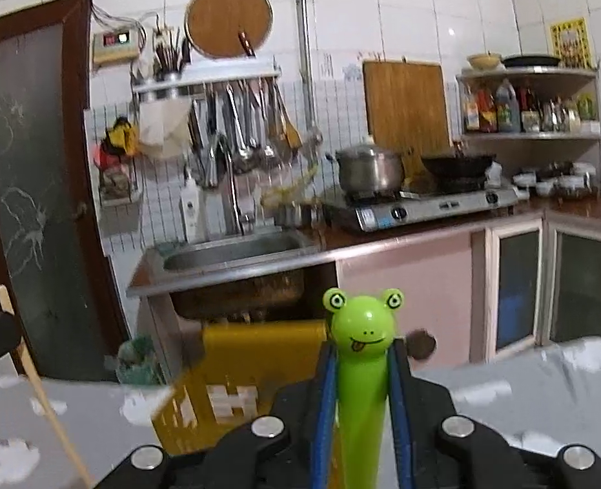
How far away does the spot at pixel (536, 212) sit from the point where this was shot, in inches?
Maybe 54.1 inches.

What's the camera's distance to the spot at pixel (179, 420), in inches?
Estimated at 10.9 inches.

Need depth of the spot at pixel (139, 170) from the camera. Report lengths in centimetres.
Somewhere near 149.9 centimetres.

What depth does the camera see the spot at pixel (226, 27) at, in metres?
The spot at pixel (226, 27) sits about 1.463 metres away.

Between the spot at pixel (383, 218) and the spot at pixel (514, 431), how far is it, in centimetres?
That's roughly 96.7 centimetres.

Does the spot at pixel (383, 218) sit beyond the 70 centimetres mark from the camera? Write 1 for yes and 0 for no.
1

